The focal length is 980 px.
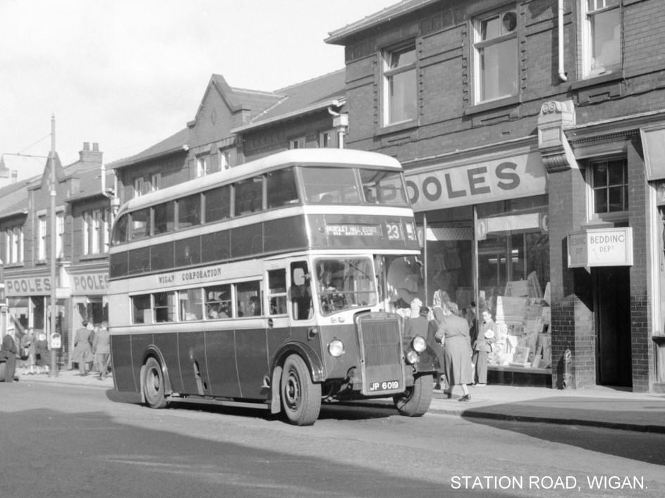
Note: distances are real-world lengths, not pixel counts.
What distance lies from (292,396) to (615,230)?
22.8 feet

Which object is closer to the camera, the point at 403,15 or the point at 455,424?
the point at 455,424

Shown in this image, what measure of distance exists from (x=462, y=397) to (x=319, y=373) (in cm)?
384

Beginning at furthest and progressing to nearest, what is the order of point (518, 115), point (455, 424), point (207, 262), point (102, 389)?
point (102, 389), point (518, 115), point (207, 262), point (455, 424)

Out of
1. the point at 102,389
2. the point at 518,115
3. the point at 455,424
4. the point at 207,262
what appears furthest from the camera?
the point at 102,389

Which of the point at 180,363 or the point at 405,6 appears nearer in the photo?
the point at 180,363

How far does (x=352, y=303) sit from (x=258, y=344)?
1.91 meters

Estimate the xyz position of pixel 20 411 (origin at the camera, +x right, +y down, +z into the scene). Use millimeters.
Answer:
(-5556, 2897, 17326)

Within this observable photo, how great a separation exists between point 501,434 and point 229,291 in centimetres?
549

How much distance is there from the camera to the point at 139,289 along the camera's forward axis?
18.8 m

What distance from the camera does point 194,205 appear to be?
16836 mm

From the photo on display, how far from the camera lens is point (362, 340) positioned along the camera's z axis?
1408 centimetres

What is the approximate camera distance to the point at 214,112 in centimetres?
3408

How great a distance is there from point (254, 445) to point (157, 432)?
7.68ft

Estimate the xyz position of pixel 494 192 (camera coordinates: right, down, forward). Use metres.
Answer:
(3.41, -1.18, 20.50)

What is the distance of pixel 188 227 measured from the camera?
17.1 meters

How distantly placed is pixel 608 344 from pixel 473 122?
18.1 feet

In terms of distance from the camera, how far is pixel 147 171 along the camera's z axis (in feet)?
124

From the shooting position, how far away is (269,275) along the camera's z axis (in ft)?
49.3

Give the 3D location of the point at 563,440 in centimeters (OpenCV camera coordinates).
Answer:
(277, 230, 1168)

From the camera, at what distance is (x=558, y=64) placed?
1894cm

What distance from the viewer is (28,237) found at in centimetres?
4755

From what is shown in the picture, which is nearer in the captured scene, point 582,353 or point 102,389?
point 582,353
